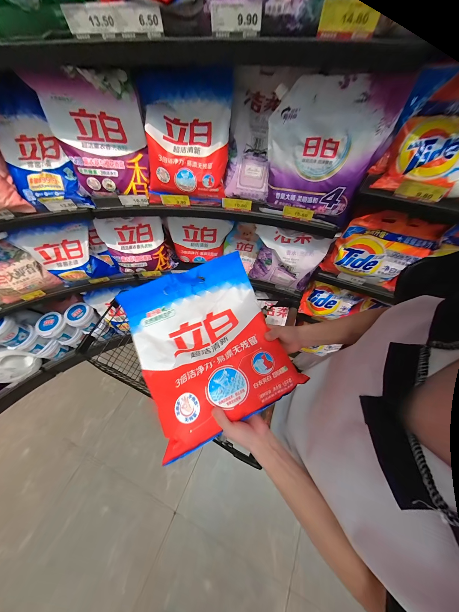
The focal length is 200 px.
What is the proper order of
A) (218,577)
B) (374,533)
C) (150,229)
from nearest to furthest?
(374,533), (150,229), (218,577)

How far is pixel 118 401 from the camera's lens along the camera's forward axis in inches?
56.40

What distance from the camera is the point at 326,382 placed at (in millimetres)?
348

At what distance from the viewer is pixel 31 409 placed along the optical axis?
128.1 cm

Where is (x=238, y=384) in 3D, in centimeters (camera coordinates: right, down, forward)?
(1.6, 13.7, 35.0)

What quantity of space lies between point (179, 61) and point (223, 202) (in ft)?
1.01

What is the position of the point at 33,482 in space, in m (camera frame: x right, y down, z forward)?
(-1.125, 1.011, 1.152)

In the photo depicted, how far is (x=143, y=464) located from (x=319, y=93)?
178.6 cm

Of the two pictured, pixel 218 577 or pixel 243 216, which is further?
pixel 218 577

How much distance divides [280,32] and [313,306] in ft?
2.65

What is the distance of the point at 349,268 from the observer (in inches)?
27.62

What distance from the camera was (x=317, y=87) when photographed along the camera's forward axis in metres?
0.41

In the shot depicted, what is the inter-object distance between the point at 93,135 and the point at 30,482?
5.822 feet

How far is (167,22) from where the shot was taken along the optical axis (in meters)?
0.42

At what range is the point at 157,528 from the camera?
1.05 m

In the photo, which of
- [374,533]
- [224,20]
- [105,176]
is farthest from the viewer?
[105,176]

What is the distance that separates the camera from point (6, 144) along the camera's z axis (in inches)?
24.47

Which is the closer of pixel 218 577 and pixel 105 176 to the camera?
pixel 105 176

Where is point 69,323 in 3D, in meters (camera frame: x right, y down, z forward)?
(-0.939, 0.105, 1.176)

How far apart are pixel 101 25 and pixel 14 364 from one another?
159.8 centimetres

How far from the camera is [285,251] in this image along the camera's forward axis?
76.8cm

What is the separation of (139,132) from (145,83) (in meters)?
0.10

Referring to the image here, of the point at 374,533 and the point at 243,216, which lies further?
the point at 243,216
